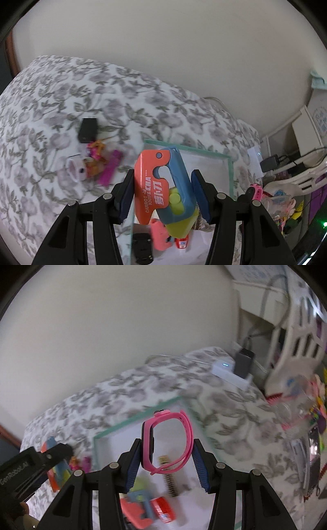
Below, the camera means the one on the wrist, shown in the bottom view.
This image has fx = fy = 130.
Q1. From where this photo was taken, how far away is the red tube at 163,508?
a) 3.2 inches
b) 6.4 inches
A1. b)

Q2. From where this photo was taken, how far away is the pink smartwatch at 167,444?
a) 4.6 inches
b) 9.8 inches
c) 2.1 inches
A2. b)

Q3. From where this photo was taken, how far away is pixel 70,368?
a) 9.6 inches
b) 35.5 inches
c) 23.0 inches
d) 14.9 inches
A3. d)

